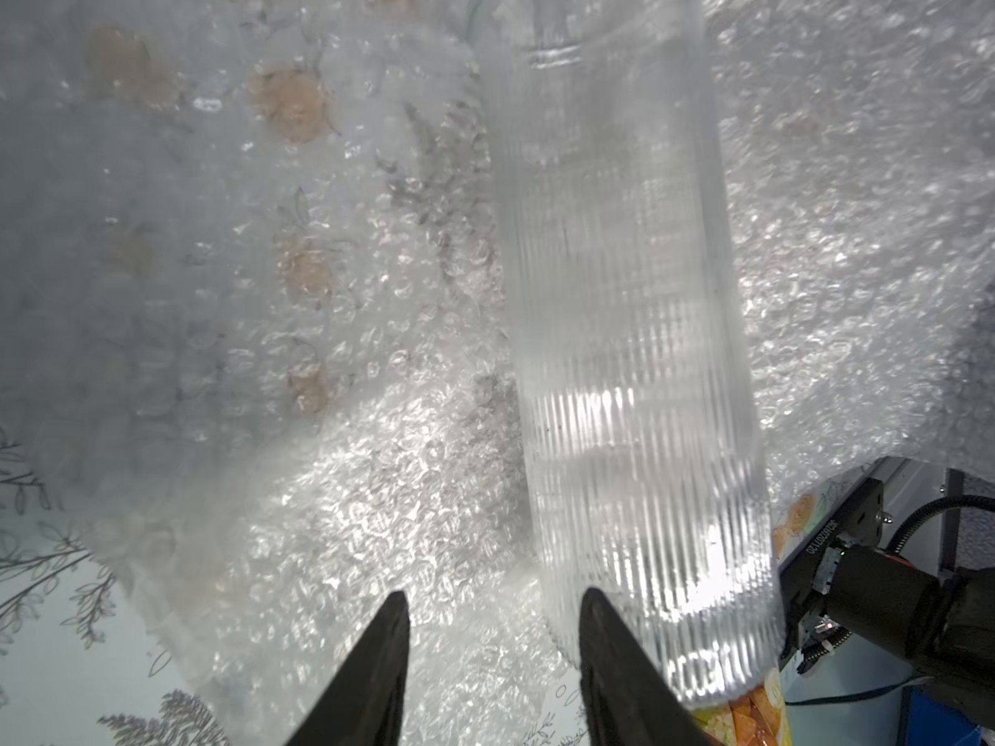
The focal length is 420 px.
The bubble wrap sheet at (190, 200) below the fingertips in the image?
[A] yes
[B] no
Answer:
B
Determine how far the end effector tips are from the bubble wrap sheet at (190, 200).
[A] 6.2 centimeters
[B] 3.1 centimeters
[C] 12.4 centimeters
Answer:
C
